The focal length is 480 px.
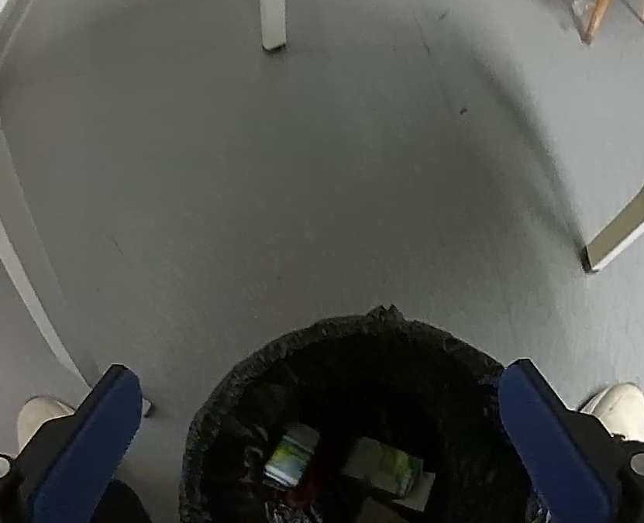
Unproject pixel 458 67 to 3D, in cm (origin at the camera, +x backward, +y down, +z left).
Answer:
(-82.0, -36.4, -25.8)

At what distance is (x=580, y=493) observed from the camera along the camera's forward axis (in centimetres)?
6.9

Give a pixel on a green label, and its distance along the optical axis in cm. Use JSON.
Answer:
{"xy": [291, 452], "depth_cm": 47.8}

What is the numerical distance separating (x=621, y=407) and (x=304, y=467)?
393mm

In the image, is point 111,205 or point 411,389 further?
point 111,205

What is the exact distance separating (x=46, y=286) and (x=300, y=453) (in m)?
0.320

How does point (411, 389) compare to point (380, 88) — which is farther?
point (380, 88)

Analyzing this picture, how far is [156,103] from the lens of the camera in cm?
75.5

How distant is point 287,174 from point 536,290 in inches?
15.74

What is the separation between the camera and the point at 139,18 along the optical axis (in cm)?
86.8

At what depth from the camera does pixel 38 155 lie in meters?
0.703

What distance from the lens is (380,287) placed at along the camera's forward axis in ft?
2.043

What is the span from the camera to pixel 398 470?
472 mm

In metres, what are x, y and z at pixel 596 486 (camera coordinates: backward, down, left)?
(-0.066, 0.039, -0.047)

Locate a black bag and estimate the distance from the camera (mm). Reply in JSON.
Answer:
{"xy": [192, 479], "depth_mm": 286}

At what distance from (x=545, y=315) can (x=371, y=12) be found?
68.1 cm

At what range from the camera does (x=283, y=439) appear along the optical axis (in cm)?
48.4

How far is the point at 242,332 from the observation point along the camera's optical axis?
59.0 centimetres

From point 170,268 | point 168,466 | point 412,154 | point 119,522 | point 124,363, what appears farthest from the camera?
point 412,154
